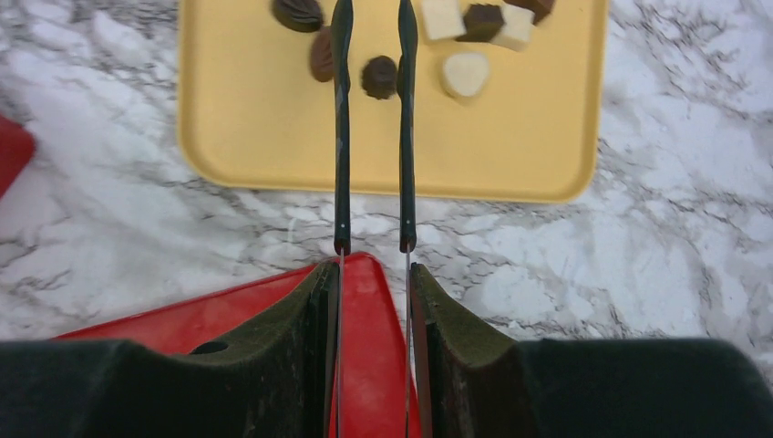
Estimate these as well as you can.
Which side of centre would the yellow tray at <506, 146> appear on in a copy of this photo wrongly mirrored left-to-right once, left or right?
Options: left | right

left

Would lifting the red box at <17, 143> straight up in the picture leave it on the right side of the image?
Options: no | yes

no

